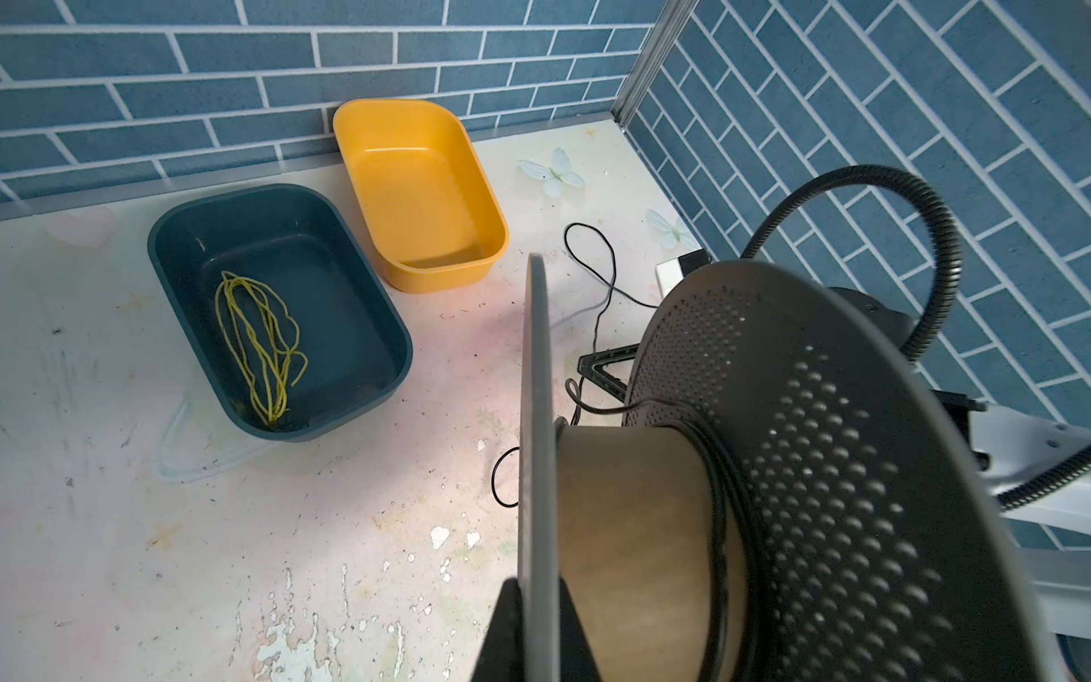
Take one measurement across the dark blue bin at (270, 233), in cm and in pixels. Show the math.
True size ≈ 25.3 cm
Opposite edges: (225, 194), (343, 423)
Size in pixels = √((343 − 225)² + (423 − 194)²) = 258 px
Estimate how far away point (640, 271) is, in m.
0.632
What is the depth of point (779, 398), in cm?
9.0
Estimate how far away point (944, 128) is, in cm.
47.2
